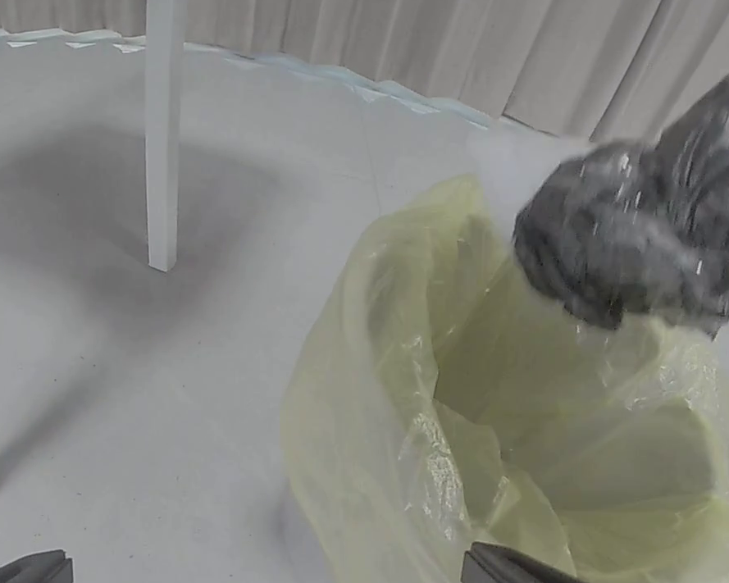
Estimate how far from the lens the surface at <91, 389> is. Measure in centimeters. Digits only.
33.7
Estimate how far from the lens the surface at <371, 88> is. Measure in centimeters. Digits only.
130.5
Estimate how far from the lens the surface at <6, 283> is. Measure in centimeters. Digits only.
37.9
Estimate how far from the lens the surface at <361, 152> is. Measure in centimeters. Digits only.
90.0
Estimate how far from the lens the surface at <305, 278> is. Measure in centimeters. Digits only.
55.2
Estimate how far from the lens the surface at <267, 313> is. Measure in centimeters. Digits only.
48.5
